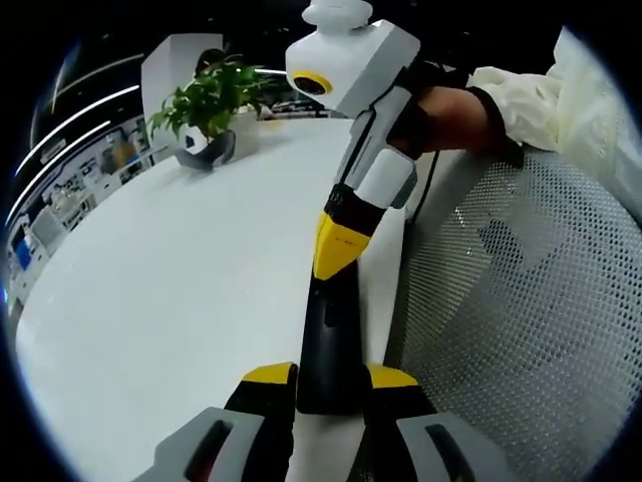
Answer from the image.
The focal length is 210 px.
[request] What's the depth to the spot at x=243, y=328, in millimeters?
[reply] 145
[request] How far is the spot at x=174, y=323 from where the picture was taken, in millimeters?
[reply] 142
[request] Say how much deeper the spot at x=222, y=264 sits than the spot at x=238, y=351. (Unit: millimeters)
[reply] 65
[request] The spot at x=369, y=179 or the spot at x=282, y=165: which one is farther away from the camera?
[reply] spot at x=282, y=165
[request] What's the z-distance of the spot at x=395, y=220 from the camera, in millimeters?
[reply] 243
